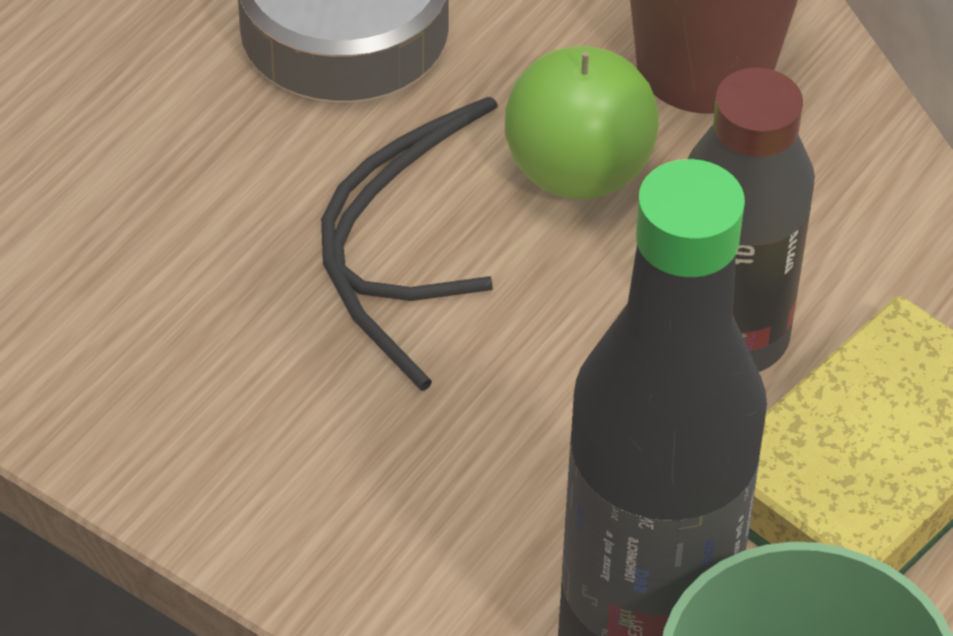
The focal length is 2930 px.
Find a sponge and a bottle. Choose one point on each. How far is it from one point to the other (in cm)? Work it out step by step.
Sponge: at (865, 444), depth ≈ 103.2 cm
Bottle: at (663, 417), depth ≈ 87.7 cm
Difference in the image plane ≈ 8.2 cm
Depth difference = 103.2 − 87.7 = 15.5 cm
Total distance = √(difference in the image plane² + depth difference²) = √(8.2² + 15.5²) = 17.5 cm
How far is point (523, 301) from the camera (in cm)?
110.9
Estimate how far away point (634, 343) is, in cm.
87.1
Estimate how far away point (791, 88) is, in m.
1.009
